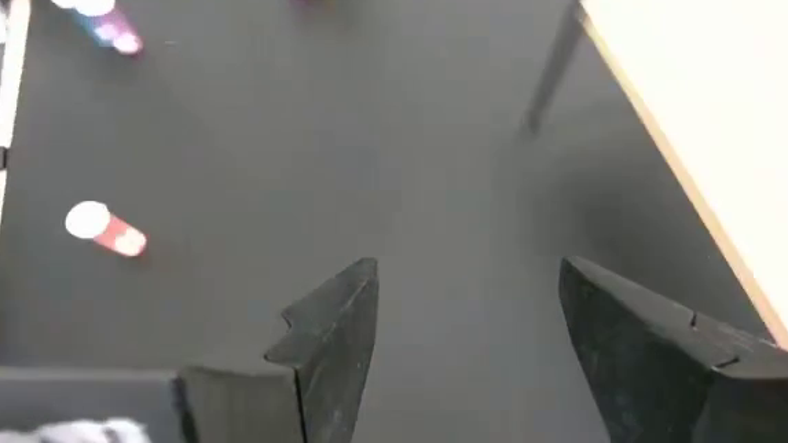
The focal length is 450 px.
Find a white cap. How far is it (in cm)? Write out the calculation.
Position in the image: (88, 216)
Endpoints: (71, 210), (105, 228)
Apparent size = sqrt((105 - 71)**2 + (228 - 210)**2) = 38 px
Physical size ~ 2.9 cm
Distance = focal length * physical size / apparent size = 450 * 2.9 / 38 = 34.3 cm
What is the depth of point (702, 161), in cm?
24.7
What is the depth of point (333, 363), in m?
0.07
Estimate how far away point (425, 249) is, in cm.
38.0
